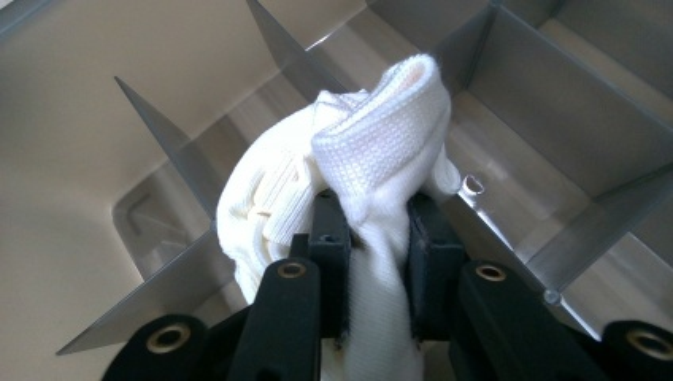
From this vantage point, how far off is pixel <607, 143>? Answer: 4.6 in
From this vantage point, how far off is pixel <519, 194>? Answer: 5.7 in
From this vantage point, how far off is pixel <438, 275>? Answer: 2.9 in
